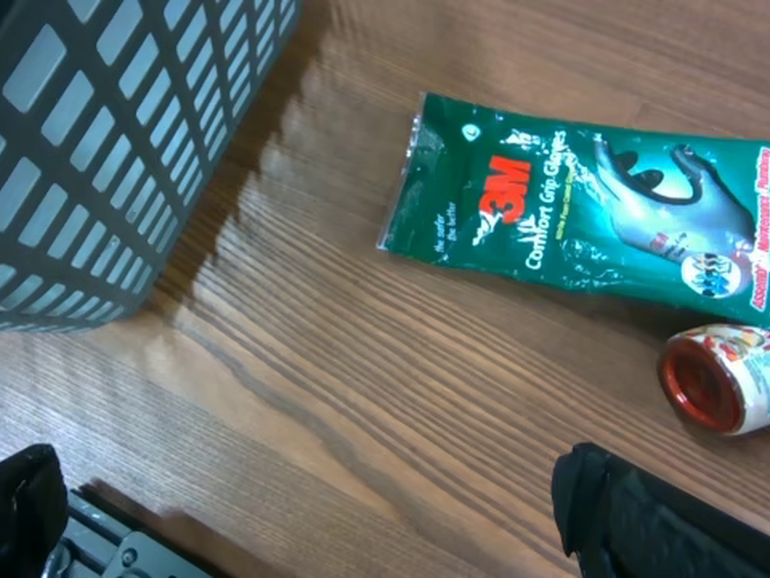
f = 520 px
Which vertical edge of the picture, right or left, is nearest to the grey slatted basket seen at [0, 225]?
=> Left.
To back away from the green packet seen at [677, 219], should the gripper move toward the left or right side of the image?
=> Left.
